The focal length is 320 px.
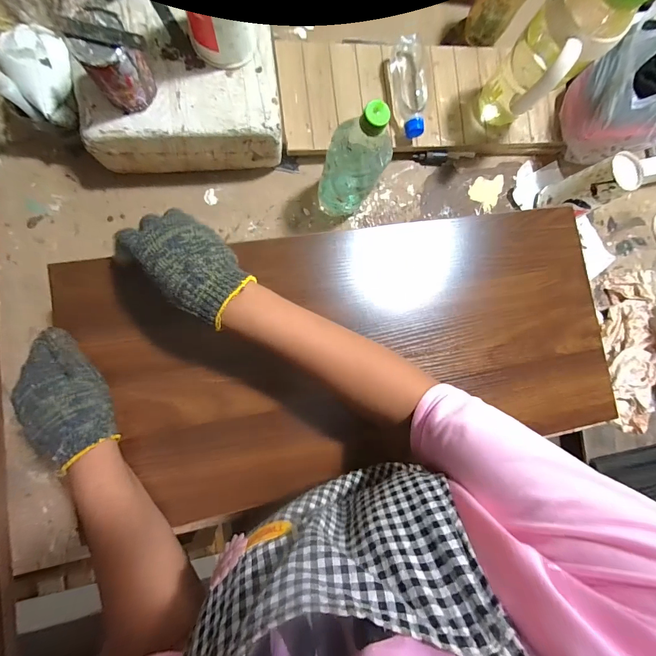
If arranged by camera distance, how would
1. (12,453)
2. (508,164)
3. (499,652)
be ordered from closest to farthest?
(499,652) → (12,453) → (508,164)

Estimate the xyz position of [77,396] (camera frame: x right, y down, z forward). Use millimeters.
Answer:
(-253, 69, 322)

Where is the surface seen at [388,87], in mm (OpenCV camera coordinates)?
(102, -406, 538)

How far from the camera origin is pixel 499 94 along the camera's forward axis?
52.1 centimetres

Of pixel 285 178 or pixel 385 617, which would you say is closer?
pixel 385 617

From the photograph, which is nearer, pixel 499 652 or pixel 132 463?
pixel 499 652

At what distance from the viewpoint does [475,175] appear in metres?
0.601

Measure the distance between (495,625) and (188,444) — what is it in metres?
0.335

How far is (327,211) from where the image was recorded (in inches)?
21.46

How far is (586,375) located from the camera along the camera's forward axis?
456 millimetres

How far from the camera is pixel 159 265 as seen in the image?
291 mm

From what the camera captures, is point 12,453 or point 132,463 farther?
point 12,453

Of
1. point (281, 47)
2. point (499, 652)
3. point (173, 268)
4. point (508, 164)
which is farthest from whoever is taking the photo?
point (508, 164)

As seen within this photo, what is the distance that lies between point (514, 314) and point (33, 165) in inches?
29.19

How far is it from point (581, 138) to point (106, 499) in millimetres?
856

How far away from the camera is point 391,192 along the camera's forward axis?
0.569 metres

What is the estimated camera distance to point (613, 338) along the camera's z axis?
577 mm

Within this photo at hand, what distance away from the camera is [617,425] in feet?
1.936

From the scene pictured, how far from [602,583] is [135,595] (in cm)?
36.7

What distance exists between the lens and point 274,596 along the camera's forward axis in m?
0.187

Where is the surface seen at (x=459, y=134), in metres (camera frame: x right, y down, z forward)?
(0.233, -0.343, 0.564)

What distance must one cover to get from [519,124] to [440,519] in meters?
0.679

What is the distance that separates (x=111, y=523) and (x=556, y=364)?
0.568m
